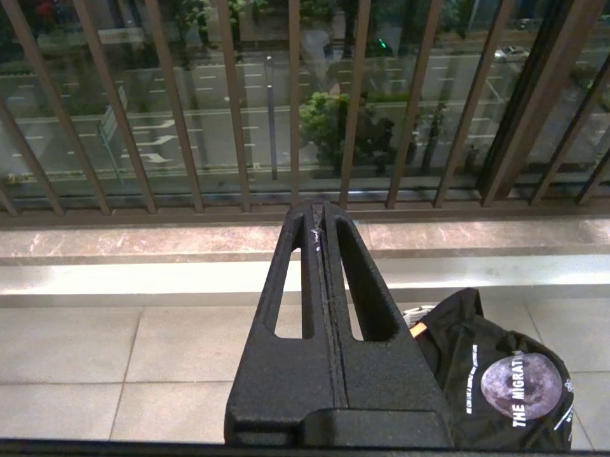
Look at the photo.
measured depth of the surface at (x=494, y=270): 121 cm.
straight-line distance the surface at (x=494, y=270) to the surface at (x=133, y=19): 109 cm.
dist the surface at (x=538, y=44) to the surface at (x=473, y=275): 63 cm.
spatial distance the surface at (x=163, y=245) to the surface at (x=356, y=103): 61 cm.
